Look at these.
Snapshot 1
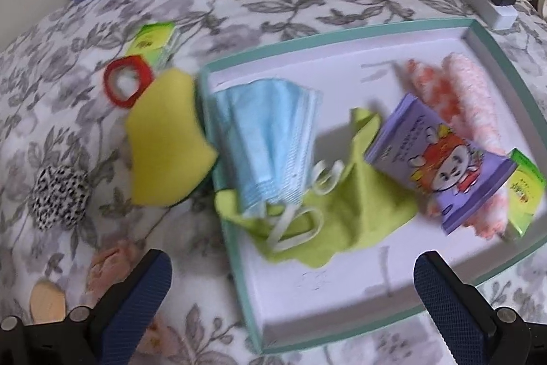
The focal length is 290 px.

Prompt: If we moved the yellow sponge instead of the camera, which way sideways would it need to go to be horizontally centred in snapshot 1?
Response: right

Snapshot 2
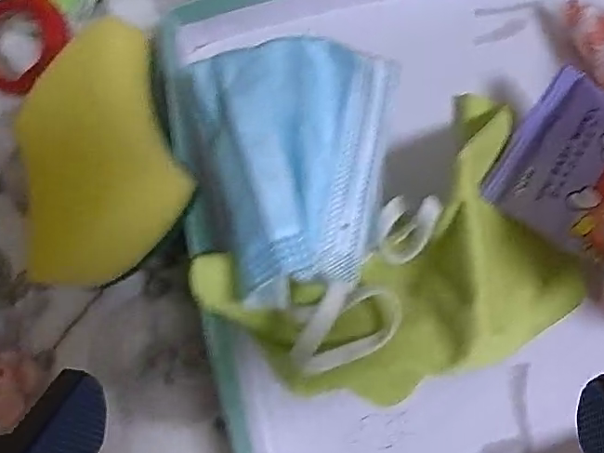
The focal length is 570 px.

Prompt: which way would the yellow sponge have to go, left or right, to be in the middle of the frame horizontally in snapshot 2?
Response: right

